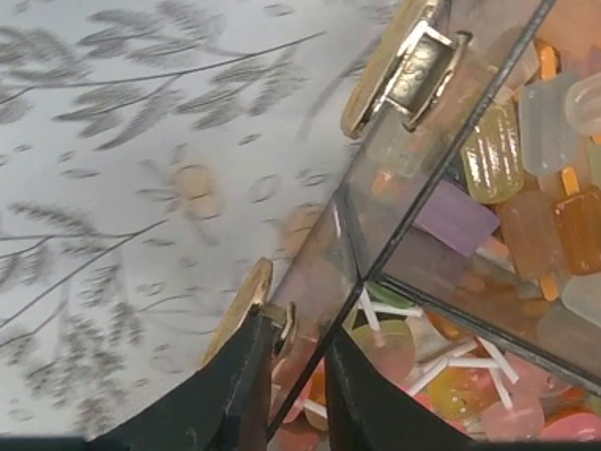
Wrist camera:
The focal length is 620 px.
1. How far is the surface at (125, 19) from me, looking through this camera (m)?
0.168 m.
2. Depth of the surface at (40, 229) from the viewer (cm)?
18.9 cm.
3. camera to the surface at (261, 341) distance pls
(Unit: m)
0.124 m.
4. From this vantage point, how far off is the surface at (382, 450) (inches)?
2.8 in.
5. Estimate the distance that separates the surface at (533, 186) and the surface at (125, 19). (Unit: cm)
11.9 cm.
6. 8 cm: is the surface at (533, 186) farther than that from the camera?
Yes.
